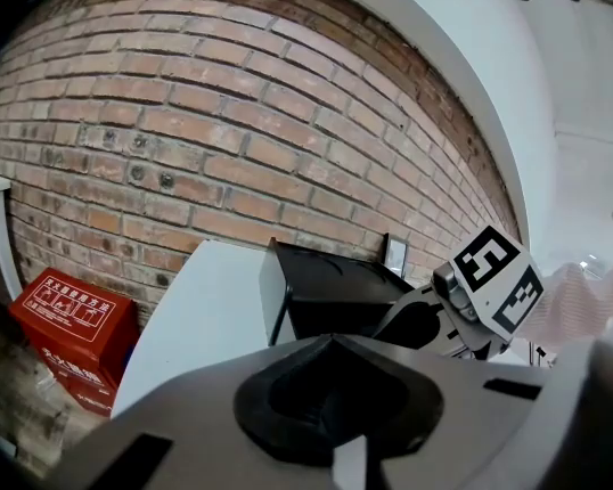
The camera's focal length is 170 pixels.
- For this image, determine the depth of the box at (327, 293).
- 19.1 centimetres
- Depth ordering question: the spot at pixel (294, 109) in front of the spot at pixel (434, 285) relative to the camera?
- no
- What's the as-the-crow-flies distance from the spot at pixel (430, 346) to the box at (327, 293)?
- 12.1 centimetres
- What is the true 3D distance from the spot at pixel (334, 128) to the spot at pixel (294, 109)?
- 9.7 centimetres
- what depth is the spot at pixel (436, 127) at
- 39.0 centimetres
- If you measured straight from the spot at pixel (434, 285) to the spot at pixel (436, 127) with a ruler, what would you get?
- 55.6 centimetres
